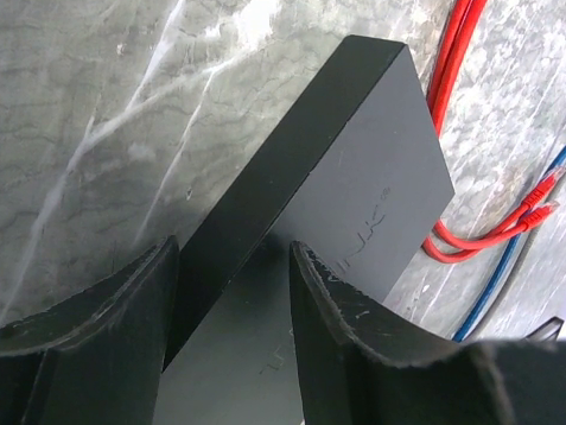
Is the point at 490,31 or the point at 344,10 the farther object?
the point at 490,31

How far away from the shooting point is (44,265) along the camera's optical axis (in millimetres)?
122

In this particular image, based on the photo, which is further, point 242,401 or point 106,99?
point 242,401

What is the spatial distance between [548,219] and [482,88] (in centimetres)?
28.0

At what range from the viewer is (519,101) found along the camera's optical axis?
0.32 m

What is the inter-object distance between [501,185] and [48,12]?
1.078ft

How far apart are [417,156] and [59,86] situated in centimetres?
13.7

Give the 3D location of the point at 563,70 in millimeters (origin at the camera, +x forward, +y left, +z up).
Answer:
(352, -206, 105)

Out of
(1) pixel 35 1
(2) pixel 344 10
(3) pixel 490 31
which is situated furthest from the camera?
(3) pixel 490 31

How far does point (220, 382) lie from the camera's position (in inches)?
6.11

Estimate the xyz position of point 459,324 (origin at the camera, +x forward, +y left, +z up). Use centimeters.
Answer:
(40.7, -14.9, -9.5)

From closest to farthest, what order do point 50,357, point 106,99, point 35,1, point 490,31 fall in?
point 50,357 < point 35,1 < point 106,99 < point 490,31

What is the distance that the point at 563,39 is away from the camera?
0.33m

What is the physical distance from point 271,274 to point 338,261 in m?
0.04

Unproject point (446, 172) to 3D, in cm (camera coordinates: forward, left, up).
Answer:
(21.5, -7.4, 1.8)

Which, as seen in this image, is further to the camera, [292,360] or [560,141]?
[560,141]

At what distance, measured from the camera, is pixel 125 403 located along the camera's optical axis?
9.5 cm

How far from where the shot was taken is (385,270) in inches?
8.12

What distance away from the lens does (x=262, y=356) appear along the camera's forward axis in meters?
0.17

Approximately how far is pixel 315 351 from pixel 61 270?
77 millimetres

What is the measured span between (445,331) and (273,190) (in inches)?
11.39

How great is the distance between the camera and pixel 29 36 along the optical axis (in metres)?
0.10

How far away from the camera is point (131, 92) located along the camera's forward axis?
0.12m
